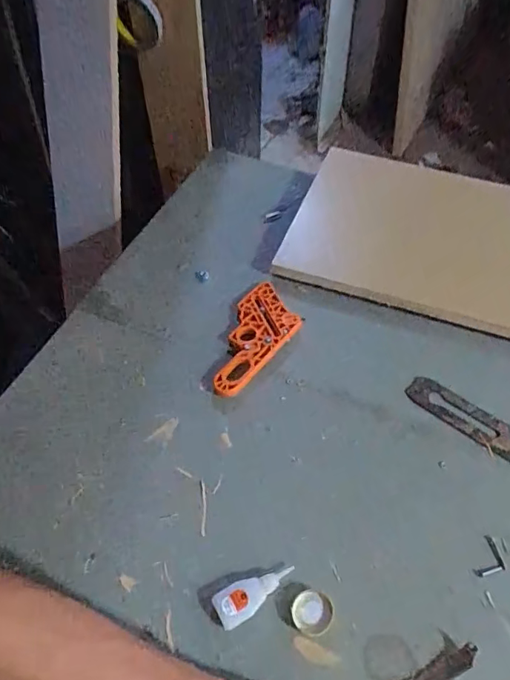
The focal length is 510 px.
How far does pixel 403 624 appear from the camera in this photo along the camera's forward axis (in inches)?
18.84

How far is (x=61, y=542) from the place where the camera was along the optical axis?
0.53 meters

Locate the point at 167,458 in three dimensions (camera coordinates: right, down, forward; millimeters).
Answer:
(-102, 139, 590)

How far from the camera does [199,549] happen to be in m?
0.53

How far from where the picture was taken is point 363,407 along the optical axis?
0.62 m

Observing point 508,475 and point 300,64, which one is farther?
point 300,64

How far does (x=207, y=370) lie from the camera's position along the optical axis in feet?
2.18

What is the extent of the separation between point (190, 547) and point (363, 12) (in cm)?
200.2

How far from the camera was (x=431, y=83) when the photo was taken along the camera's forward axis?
2233 millimetres

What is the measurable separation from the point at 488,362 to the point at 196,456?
0.39 meters

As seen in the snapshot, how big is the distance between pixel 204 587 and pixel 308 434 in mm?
201

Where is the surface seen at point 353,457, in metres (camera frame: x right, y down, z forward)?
(0.113, 0.135, 0.582)

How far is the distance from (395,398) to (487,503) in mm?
153

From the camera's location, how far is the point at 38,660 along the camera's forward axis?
0.33 metres

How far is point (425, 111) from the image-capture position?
236.2cm

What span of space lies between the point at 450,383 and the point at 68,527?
1.555ft

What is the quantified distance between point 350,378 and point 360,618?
0.27 m

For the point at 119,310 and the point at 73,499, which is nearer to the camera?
the point at 73,499

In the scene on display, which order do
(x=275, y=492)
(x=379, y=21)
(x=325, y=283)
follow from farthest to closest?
(x=379, y=21), (x=325, y=283), (x=275, y=492)

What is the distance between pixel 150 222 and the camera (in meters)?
0.81

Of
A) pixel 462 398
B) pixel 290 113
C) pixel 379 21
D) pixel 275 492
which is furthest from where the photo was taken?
pixel 290 113

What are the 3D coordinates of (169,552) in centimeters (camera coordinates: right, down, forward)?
(-8.9, 22.1, 52.5)

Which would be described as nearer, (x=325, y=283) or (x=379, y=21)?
(x=325, y=283)
